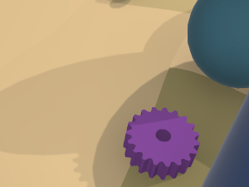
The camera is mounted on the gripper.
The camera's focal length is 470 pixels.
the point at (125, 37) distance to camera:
21cm.
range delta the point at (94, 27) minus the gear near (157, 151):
5cm.
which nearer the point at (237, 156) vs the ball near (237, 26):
The point at (237, 156).
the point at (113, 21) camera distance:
21cm.
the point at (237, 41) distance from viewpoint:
16cm.
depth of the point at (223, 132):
18cm.
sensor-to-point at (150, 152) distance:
16cm.
